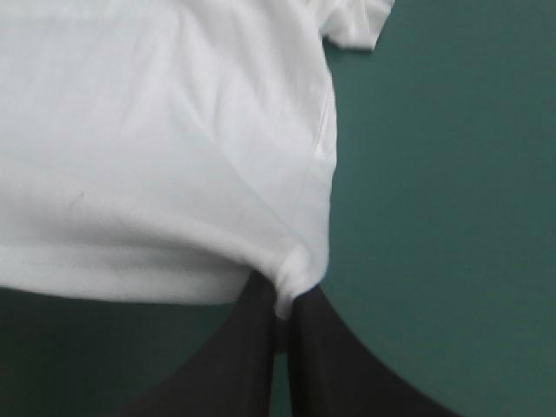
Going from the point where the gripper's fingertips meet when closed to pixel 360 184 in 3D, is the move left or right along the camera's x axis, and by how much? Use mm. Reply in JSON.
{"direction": "right", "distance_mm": 63}

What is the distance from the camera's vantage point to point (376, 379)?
2.77 inches

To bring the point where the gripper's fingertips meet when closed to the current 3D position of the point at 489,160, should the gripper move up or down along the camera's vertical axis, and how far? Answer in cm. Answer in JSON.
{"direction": "up", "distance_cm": 5.4}

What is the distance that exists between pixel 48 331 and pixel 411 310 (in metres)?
0.249

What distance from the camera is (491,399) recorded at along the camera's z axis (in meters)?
0.287

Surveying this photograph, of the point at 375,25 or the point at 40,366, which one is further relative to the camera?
the point at 375,25

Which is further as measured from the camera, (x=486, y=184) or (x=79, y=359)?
(x=486, y=184)

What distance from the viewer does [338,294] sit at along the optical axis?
0.305m

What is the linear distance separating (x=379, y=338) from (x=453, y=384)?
0.056 m

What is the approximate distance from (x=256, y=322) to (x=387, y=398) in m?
0.033

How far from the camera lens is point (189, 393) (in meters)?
0.065

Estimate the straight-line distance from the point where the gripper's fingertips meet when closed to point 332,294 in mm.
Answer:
191

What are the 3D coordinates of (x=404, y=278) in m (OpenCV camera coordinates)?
(0.091, 0.065, 0.309)

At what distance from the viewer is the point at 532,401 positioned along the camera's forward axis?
28.7cm

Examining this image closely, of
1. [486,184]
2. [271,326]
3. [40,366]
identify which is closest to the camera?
[271,326]

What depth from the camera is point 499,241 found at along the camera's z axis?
0.319 meters

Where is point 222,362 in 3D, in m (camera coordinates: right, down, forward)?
(-0.009, 0.030, 0.075)

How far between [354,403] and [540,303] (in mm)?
305

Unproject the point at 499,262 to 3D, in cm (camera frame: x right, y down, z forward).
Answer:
(16.2, 5.4, 31.4)

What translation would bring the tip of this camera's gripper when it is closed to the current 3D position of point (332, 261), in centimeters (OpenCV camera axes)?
(3.9, 2.1, 18.9)

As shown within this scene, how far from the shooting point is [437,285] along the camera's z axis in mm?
308

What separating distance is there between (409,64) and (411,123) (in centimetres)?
5.6

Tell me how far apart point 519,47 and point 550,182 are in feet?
0.407

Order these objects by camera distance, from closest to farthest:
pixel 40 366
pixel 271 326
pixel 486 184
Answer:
pixel 271 326, pixel 40 366, pixel 486 184

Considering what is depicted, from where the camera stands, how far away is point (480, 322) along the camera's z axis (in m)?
0.301

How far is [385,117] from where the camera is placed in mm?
350
